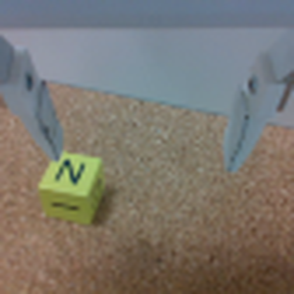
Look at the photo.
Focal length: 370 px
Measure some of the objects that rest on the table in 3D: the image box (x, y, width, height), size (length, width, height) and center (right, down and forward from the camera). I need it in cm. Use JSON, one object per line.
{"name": "yellow letter cube", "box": [38, 150, 67, 74], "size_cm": [6.7, 3.8, 3.5], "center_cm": [-5.0, 1.9, 27.6]}

